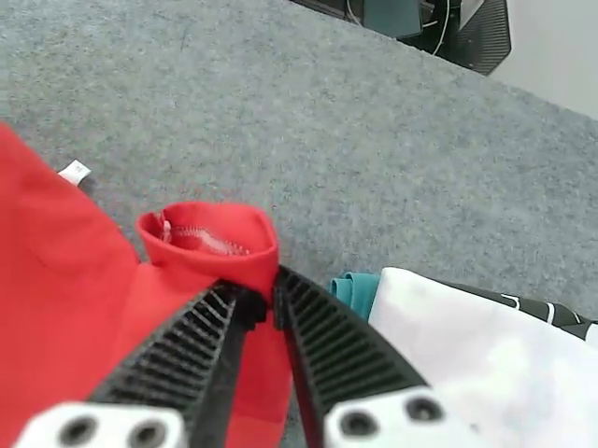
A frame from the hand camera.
Looking at this photo, what's the depth of the white folded shirt located at (467,346)? Report lengths in centimetres. Answer in a sentence.
Answer:
The distance from the camera to the white folded shirt located at (467,346) comes out to 24.3 centimeters.
Estimate how far from the lens the spot at pixel (571,420) is. Report lengths in centimetres. Answer in a sentence.
Answer:
The spot at pixel (571,420) sits 23.4 centimeters from the camera.
Find the distance between the spot at pixel (291,159) and the camera. Report lengths in centimetres. Answer in a sentence.
Answer:
Seen from the camera, the spot at pixel (291,159) lies at a depth of 32.5 centimeters.
How far into the scene is the spot at pixel (372,356), counting from the camera? Report lengths in centimetres. Answer in a sentence.
Answer:
From the viewpoint of this photo, the spot at pixel (372,356) is 9.3 centimeters away.
Tell me how far into the scene the spot at pixel (520,109) sits, measured from the camera. Report lengths in centimetres. Answer in a sentence.
Answer:
Relative to the camera, the spot at pixel (520,109) sits at a depth of 40.8 centimeters.
